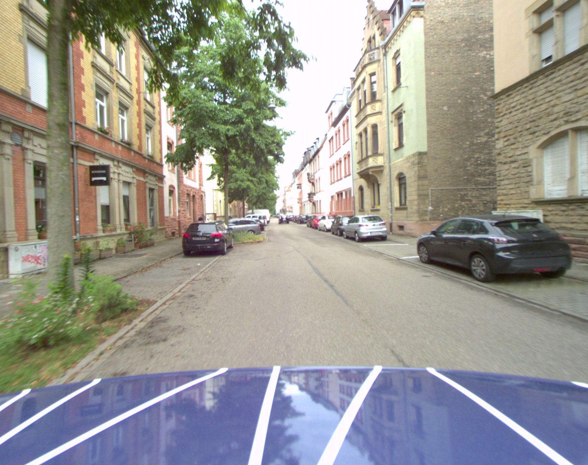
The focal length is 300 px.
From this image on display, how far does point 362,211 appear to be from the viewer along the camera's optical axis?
25875 mm

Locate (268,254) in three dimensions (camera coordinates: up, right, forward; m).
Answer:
(-0.93, -1.18, 13.02)

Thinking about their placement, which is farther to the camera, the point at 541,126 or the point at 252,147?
the point at 252,147

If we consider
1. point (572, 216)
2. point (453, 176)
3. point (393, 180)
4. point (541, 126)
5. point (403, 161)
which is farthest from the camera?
point (393, 180)

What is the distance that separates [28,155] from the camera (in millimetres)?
8230

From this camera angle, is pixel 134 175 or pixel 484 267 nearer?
pixel 484 267

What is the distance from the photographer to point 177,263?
1141 centimetres

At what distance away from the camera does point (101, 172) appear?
35.1ft

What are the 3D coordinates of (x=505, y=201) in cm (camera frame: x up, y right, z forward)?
(107, 704, 1040)

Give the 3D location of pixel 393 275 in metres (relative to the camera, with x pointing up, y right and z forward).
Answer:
(-1.17, 2.72, 8.53)

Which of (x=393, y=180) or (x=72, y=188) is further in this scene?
(x=393, y=180)

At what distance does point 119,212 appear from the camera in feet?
43.5

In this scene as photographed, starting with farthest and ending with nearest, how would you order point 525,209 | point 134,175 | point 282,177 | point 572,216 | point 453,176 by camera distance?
point 282,177
point 453,176
point 134,175
point 525,209
point 572,216

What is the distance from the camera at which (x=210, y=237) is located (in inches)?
468

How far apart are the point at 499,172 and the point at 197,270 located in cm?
1073

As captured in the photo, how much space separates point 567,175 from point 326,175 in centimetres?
3783

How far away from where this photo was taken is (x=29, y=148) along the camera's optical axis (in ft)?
27.3

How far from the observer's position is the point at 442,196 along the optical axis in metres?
16.2

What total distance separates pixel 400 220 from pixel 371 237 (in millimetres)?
3700

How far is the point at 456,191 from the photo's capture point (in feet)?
53.4

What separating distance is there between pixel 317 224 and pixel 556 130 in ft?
74.1

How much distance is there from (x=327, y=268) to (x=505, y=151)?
712 cm

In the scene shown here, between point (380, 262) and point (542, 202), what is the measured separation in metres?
4.93
